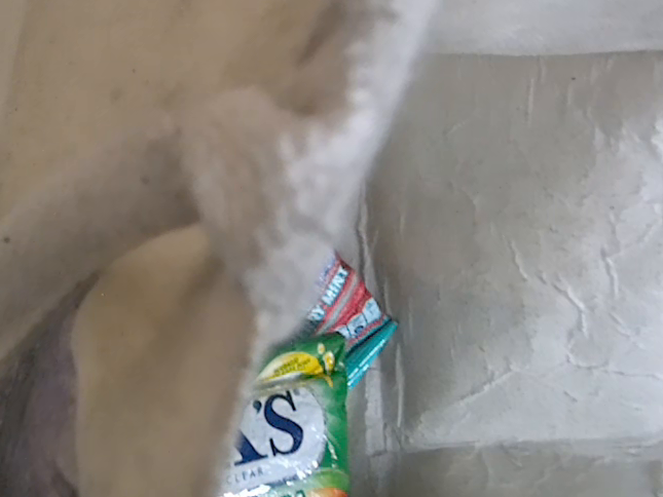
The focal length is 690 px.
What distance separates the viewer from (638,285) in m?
0.26

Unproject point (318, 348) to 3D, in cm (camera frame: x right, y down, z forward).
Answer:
(-0.8, 3.5, 27.6)

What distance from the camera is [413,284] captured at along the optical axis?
1.016ft

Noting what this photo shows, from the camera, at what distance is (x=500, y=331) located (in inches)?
11.38

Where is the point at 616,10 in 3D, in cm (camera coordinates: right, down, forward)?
(6.3, -5.3, 18.4)

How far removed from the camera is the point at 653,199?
242mm

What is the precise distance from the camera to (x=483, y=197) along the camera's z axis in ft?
0.92

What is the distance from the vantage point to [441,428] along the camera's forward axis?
12.32 inches

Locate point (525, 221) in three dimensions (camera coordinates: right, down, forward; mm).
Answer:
(63, -10, 273)

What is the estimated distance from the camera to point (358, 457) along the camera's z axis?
337 millimetres

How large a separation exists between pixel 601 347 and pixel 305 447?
10.5 centimetres

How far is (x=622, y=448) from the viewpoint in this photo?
0.939 feet

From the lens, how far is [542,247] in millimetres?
269
